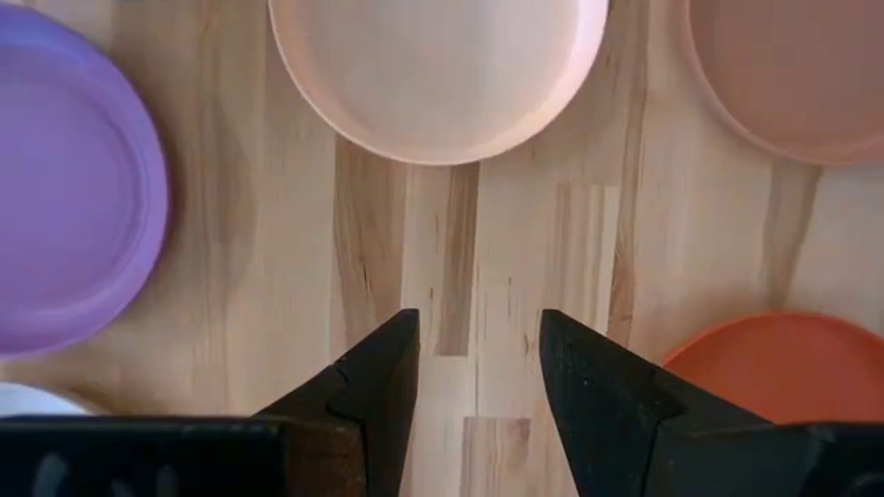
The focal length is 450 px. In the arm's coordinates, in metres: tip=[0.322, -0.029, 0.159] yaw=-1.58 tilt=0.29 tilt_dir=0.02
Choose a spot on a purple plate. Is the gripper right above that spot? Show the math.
Purple plate: at (84, 191)
Spot straight below the gripper: (464, 267)
Offset right in the image ~ -0.229 m
Offset up in the image ~ 0.048 m
Image right, in the arm's axes = (cos(yaw), sin(yaw)) = (cos(-1.58), sin(-1.58)) = (-0.009, -1.000)
Image up, in the arm's axes = (-sin(yaw), cos(yaw)) = (1.000, -0.009)
Move = offset right * image right + offset up * image up = -0.229 * (-0.009, -1.000) + 0.048 * (1.000, -0.009) = (0.050, 0.229) m
New position = tip + move = (0.322, -0.029) + (0.050, 0.229) = (0.372, 0.200) m
Distance to move = sqrt(0.050**2 + 0.229**2) = 0.234 m
Lined up (within 0.02 m)? 0.234 >= 0.02, so no
